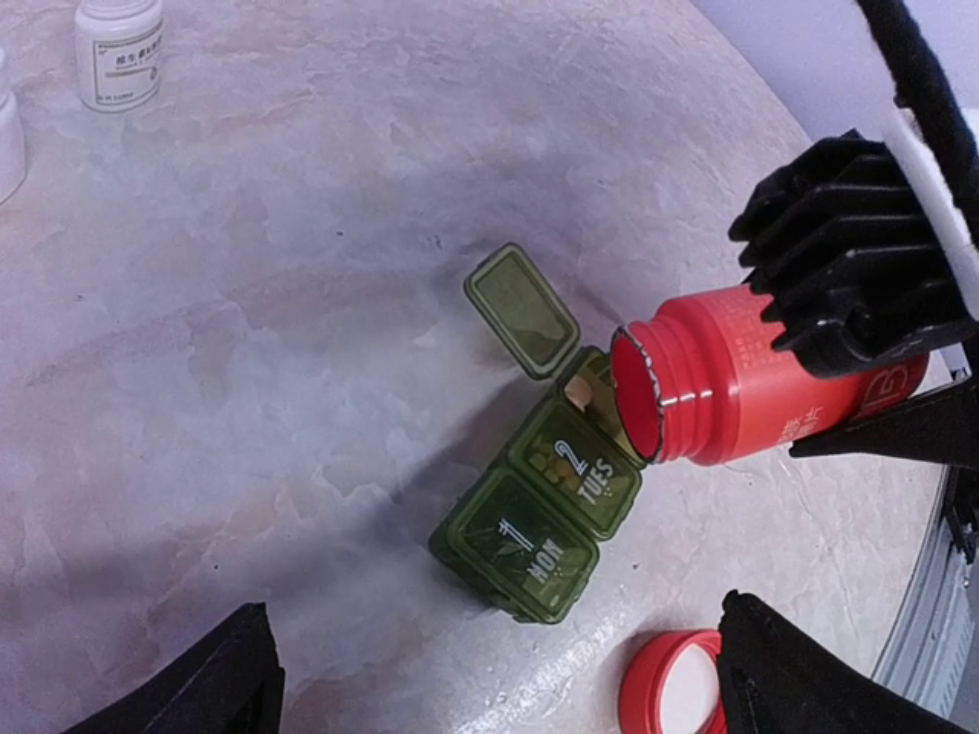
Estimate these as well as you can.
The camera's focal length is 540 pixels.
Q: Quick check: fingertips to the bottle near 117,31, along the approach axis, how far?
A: 3.9 in
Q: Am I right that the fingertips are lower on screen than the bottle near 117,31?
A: Yes
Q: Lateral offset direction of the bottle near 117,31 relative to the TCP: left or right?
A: Left
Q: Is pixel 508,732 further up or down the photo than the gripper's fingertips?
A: Down
